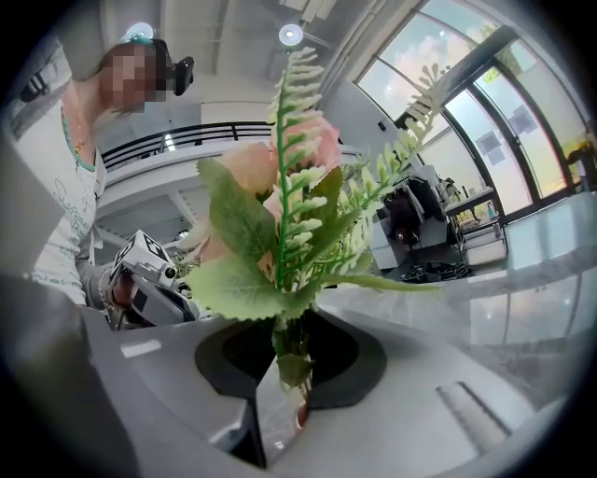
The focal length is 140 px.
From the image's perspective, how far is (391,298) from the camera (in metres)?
0.380

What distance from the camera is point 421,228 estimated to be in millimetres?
2080

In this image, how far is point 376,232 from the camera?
261.5 centimetres

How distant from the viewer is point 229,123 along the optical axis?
2123 mm

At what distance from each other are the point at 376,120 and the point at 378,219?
7.152 ft

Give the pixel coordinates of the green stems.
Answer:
(284,327)

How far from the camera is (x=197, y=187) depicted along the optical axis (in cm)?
204.1

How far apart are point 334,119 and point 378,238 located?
335.4 cm

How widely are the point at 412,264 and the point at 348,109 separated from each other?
3795 mm

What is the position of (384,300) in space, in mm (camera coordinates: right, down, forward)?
(283, 208, 389)

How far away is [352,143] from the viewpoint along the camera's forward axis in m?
3.026

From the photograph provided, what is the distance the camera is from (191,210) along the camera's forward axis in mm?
2548

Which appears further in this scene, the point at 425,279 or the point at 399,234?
the point at 399,234

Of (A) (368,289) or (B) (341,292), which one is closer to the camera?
(A) (368,289)

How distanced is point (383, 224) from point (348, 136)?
7.815 feet

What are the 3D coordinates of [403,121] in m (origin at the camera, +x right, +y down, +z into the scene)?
(2.176, -2.317, 2.004)

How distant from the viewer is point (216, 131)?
2.027m
